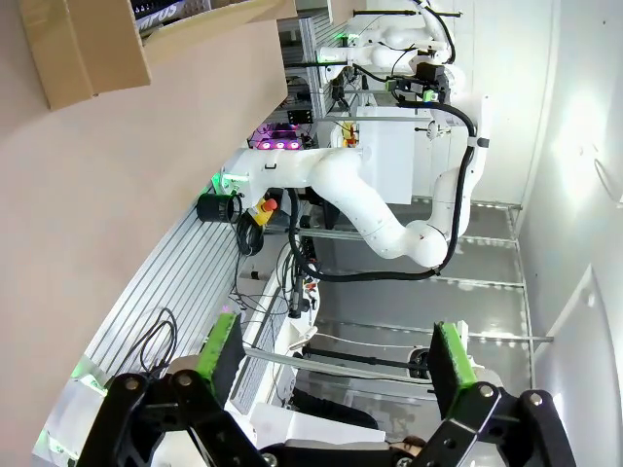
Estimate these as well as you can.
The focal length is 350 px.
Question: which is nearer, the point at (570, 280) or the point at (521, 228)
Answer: point at (570, 280)

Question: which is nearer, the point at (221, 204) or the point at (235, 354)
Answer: point at (235, 354)

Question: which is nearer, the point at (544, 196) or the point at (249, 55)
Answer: point at (249, 55)

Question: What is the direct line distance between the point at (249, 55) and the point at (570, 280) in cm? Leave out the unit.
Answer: 308

